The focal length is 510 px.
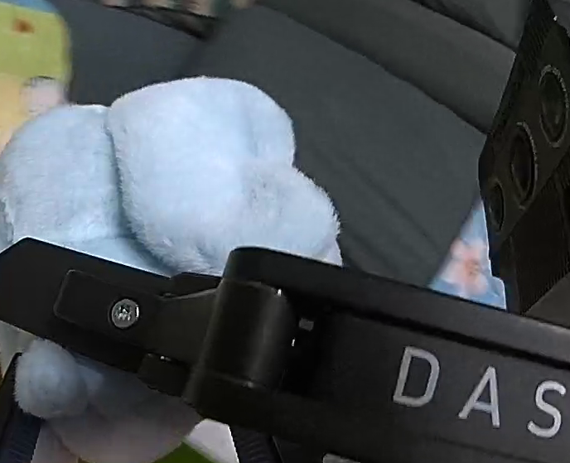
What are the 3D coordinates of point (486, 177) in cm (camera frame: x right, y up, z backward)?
(7.1, 1.8, -16.7)

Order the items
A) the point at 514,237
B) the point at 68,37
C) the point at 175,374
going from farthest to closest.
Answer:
the point at 68,37
the point at 514,237
the point at 175,374

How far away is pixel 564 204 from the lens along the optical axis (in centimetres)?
10.9

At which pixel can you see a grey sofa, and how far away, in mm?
(374, 97), 848 mm

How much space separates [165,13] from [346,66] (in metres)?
0.42

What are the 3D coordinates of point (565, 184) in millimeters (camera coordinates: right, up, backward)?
(68, 11, -108)

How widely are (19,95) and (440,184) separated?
634mm

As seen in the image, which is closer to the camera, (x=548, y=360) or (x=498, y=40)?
(x=548, y=360)

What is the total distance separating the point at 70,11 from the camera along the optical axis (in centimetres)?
73.5

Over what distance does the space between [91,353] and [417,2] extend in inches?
40.82

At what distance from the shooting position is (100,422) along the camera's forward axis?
95mm

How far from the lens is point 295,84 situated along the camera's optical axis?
2.793ft

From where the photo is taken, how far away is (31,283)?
0.09 metres

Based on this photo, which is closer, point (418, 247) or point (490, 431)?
point (490, 431)

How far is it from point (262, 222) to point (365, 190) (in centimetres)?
69.2

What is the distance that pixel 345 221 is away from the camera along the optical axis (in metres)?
0.78

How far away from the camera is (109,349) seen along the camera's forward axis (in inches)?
3.13

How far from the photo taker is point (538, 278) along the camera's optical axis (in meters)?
0.12
